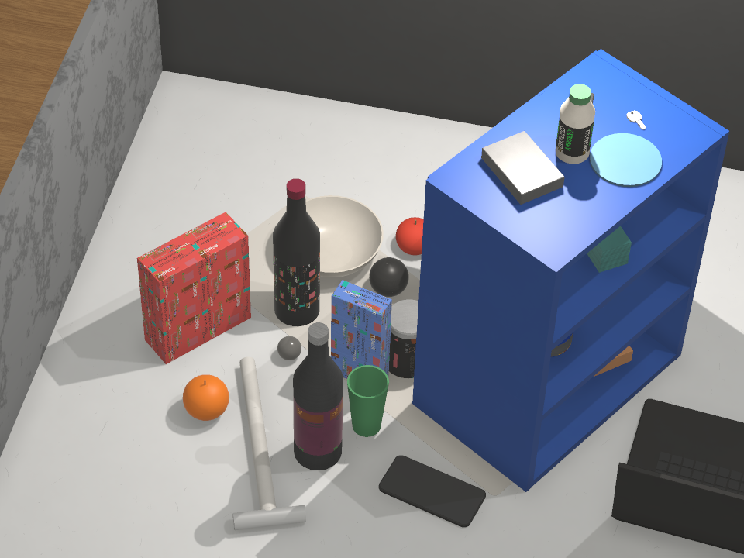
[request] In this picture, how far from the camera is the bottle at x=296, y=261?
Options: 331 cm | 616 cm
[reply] 331 cm
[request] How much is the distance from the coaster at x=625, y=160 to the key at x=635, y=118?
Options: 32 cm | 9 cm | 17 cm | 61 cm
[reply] 9 cm
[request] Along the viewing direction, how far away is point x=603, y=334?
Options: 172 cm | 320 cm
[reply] 320 cm
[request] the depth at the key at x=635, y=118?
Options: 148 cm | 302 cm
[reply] 302 cm
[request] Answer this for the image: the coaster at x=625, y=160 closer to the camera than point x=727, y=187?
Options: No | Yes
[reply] Yes
